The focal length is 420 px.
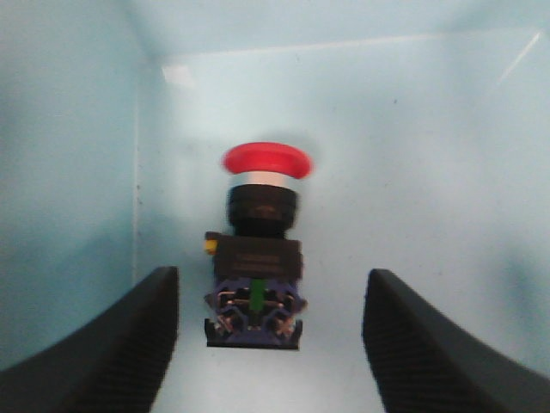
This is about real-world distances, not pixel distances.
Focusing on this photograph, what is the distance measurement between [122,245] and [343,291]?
0.102 metres

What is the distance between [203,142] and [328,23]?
0.091 meters

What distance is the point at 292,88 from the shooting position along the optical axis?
0.760 feet

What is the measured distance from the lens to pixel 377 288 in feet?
0.348

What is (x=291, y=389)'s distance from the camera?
0.609 feet

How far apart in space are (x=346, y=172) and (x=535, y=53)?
123mm

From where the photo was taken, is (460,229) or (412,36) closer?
(460,229)

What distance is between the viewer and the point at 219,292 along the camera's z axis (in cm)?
15.9

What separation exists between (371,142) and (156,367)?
0.528 ft

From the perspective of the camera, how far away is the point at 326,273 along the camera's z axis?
0.201 meters

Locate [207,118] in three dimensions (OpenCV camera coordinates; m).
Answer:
(-0.034, -0.042, 0.225)

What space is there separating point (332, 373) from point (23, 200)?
0.460 ft

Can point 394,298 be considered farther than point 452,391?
Yes

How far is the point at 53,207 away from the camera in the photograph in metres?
0.136

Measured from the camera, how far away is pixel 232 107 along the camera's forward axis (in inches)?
8.96

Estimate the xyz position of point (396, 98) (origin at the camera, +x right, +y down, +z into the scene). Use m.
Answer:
(0.067, -0.053, 0.228)

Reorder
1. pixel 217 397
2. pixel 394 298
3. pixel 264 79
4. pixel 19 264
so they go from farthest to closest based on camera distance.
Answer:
pixel 264 79 → pixel 217 397 → pixel 19 264 → pixel 394 298

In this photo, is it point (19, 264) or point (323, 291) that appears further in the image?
point (323, 291)

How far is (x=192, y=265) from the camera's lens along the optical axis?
0.659 ft

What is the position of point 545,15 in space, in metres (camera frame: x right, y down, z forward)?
(0.143, -0.094, 0.222)

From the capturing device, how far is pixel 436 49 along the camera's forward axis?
0.234 meters

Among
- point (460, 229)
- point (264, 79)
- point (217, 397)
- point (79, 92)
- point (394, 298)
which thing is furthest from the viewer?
point (264, 79)

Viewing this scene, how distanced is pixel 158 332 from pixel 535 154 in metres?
0.203
